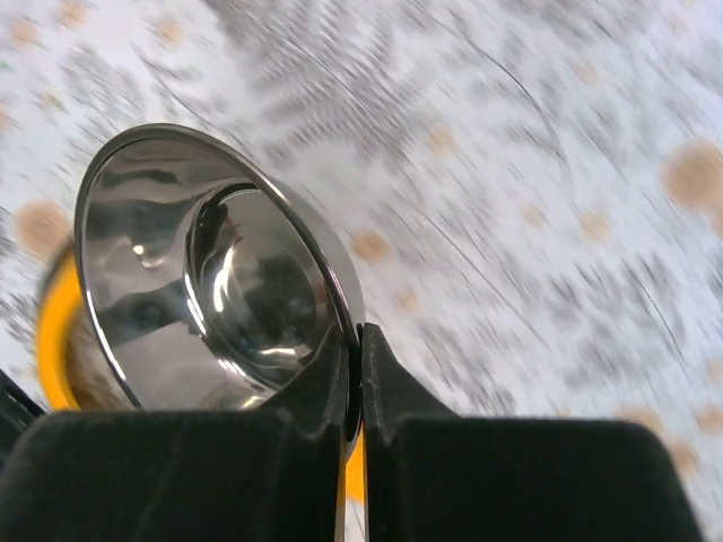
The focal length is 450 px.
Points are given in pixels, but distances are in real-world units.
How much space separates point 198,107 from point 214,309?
15.3 cm

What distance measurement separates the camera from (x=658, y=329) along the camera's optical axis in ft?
0.987

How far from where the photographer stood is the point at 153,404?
18.7 centimetres

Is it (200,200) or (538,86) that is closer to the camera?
(200,200)

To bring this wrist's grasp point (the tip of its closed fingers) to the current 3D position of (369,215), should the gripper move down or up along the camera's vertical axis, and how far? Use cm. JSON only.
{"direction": "up", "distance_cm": 5.9}

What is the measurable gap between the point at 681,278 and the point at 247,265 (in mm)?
280

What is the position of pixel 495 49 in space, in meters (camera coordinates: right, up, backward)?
(0.080, 0.136, -0.264)

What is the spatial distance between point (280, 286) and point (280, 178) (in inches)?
4.85

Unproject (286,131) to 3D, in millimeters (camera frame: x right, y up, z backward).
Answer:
(-48, 92, -282)

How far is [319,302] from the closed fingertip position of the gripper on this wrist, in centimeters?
3.9

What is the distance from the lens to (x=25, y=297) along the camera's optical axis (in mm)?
319

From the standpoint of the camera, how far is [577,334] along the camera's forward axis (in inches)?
12.00

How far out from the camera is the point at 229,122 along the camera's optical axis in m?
0.282

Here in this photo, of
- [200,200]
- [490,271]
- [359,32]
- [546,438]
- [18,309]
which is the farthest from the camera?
[18,309]

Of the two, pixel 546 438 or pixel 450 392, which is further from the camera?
pixel 450 392

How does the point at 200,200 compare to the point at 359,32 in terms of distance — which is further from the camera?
the point at 359,32

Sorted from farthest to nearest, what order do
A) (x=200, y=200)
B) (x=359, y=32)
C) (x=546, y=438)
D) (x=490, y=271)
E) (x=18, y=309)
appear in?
(x=18, y=309) > (x=490, y=271) > (x=359, y=32) > (x=200, y=200) > (x=546, y=438)

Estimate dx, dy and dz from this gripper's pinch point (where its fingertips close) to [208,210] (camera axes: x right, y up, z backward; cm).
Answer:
(-6.2, 4.6, -3.4)

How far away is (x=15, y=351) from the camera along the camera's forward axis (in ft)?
1.083

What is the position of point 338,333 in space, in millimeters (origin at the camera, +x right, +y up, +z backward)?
(-7, -17, -130)

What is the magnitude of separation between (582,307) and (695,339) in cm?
8.2

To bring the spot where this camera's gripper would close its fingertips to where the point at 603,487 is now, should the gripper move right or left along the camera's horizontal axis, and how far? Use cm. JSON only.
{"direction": "right", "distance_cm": 1.8}

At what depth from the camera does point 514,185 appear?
0.283 m

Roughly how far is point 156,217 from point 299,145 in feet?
0.415

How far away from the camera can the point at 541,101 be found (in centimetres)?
27.0

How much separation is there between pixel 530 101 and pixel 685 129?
9.7 centimetres

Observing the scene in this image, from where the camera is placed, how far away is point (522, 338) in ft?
1.008
